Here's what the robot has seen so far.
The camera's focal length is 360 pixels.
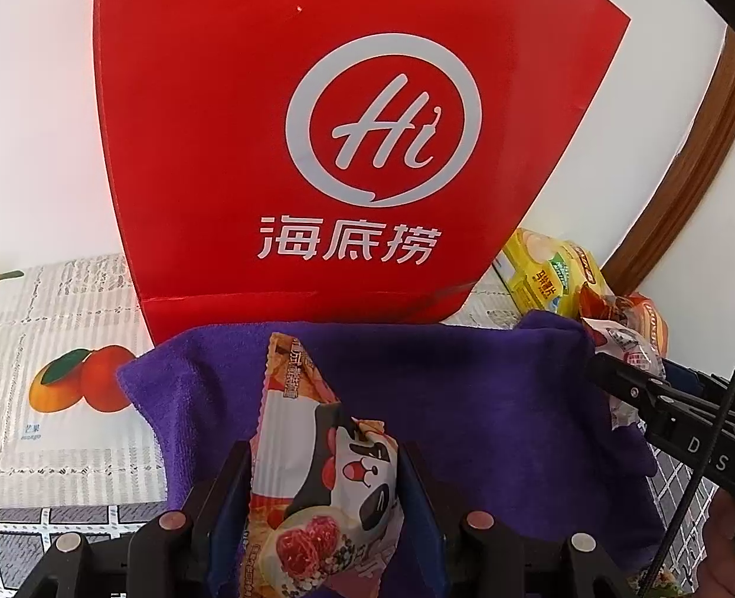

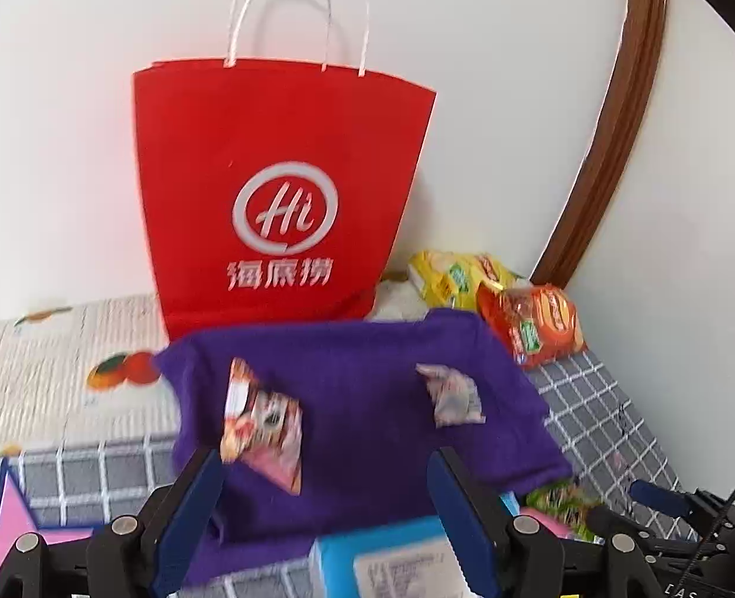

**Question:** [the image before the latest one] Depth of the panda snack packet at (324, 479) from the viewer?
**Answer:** 8.1 centimeters

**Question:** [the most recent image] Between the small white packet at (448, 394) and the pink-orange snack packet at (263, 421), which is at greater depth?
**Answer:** the small white packet

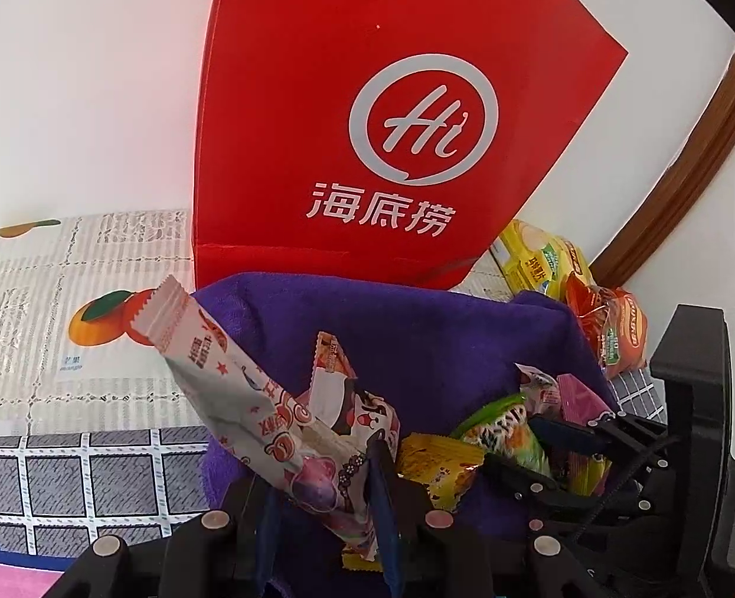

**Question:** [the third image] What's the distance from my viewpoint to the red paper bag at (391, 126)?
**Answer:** 17.1 centimeters

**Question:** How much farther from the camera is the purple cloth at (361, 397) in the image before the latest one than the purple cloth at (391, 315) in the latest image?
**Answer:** 7.7 centimeters

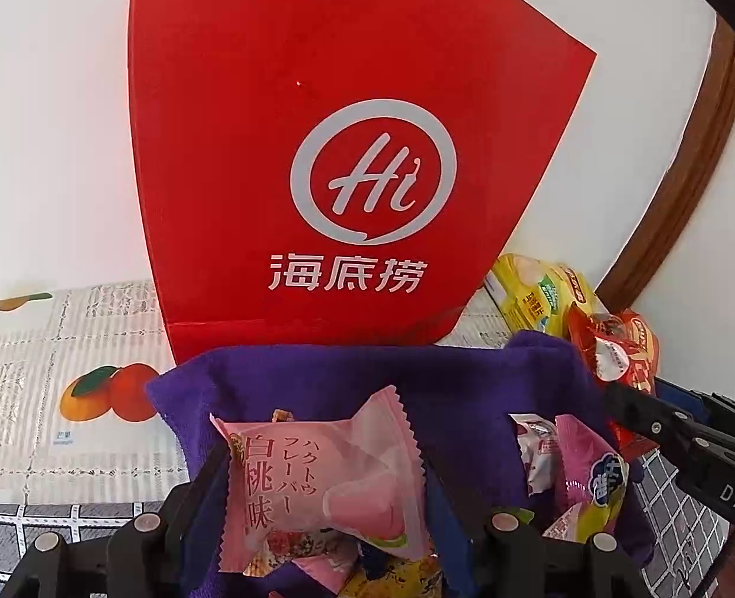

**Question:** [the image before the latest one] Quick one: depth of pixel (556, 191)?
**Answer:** 43.0 centimeters

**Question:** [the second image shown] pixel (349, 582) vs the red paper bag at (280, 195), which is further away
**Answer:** the red paper bag at (280, 195)

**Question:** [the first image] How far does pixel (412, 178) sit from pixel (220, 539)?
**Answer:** 15.4 centimeters

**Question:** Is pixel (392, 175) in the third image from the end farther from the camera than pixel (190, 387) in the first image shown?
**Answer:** yes

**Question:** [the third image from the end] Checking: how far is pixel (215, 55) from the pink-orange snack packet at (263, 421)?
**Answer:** 32.4 centimeters

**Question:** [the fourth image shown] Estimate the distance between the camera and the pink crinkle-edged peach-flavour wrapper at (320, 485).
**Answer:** 9.3 centimeters

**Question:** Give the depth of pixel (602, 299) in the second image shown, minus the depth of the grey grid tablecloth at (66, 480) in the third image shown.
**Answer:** 48.8 centimeters

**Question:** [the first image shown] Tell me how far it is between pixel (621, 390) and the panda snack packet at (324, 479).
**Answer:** 15.5 centimeters

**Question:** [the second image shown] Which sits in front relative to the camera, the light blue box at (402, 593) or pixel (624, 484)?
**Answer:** the light blue box at (402, 593)

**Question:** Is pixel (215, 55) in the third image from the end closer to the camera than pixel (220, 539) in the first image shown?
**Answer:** no

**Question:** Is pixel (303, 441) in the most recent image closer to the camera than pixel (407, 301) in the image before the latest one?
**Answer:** yes

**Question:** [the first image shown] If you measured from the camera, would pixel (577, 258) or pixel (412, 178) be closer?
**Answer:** pixel (412, 178)

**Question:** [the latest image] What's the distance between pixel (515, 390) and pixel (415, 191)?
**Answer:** 19.5 centimeters

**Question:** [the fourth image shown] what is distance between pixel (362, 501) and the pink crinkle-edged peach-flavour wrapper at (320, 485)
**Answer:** 1.3 centimeters

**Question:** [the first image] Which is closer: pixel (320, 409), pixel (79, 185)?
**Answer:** pixel (320, 409)

